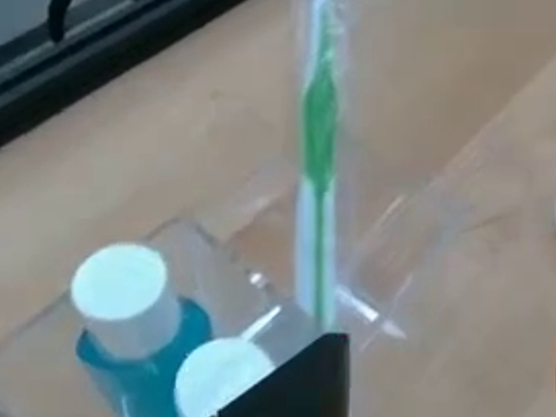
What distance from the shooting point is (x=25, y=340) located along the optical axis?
26.5cm

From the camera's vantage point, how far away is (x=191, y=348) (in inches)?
6.65

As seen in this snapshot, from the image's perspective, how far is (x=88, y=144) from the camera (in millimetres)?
328

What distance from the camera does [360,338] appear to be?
0.26 meters

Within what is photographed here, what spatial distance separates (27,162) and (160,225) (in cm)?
7.3

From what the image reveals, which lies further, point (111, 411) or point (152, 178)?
point (152, 178)

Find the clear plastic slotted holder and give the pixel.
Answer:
[256,299]

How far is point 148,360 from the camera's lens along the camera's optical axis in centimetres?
16.5

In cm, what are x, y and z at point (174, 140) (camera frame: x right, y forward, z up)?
(-4.7, 32.6, 3.2)

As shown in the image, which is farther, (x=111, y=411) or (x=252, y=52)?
(x=252, y=52)

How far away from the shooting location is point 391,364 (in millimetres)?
248

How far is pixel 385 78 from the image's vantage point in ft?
1.14

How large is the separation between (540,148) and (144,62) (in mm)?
207

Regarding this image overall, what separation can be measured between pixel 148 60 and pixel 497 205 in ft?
0.64

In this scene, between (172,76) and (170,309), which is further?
(172,76)

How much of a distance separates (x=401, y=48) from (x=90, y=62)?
0.520 feet

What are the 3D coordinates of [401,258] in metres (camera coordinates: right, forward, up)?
(0.053, 0.278, -0.021)

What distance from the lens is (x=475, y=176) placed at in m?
0.30
